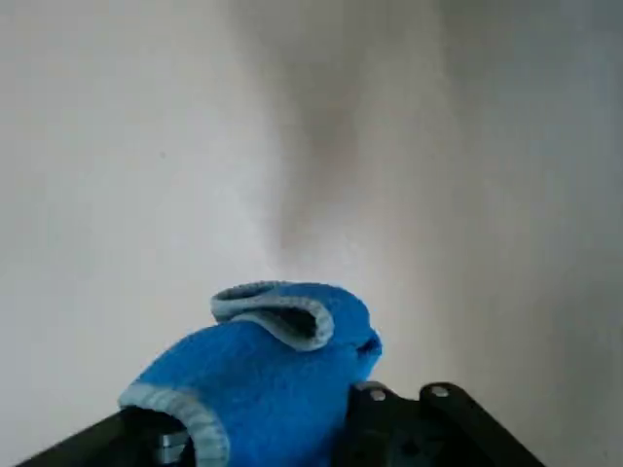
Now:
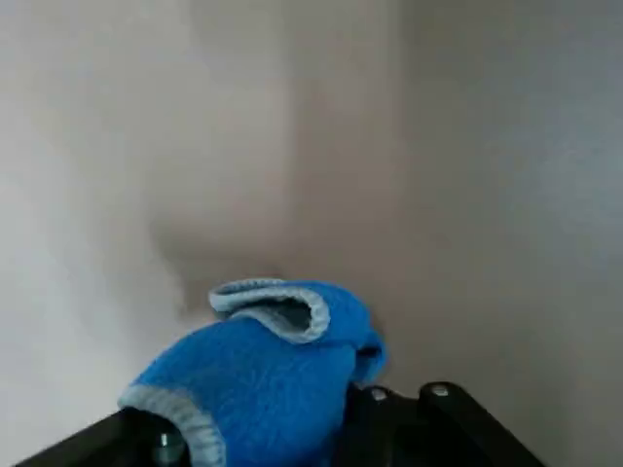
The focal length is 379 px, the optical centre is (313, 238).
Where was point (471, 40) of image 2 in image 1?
[501, 53]
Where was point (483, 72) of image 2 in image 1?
[510, 67]
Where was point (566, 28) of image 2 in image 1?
[551, 35]
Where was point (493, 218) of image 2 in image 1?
[527, 142]
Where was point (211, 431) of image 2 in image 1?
moved
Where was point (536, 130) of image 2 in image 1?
[544, 90]
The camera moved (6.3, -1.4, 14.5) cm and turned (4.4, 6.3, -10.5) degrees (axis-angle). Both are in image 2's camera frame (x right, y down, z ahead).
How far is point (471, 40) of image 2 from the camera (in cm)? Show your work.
In image 1: (501, 53)
Lens distortion: small
Corrected for the turn = (501, 53) rotated by (-4.4, -6.3, 10.5) degrees = (472, 126)
Disparity in y = 126 - 40 = 86 px
Pixels from centre = 126 - 238 = -112 px
Depth = (focal length × move down - pixels from centre × move ahead) / disparity = (379 × (-1.4) - (-112) × 14.5) / 86 = (-530.6 - (-1624)) / 86 = 1093.4 / 86 = 12.7 cm
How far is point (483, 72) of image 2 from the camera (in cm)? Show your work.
In image 1: (510, 67)
Lens distortion: small
Corrected for the turn = (510, 67) rotated by (-4.4, -6.3, 10.5) degrees = (478, 140)
Disparity in y = 140 - 72 = 68 px
Pixels from centre = 140 - 238 = -98 px
Depth = (focal length × move down - pixels from centre × move ahead) / disparity = (379 × (-1.4) - (-98) × 14.5) / 68 = (-530.6 - (-1421)) / 68 = 890.4 / 68 = 13.1 cm
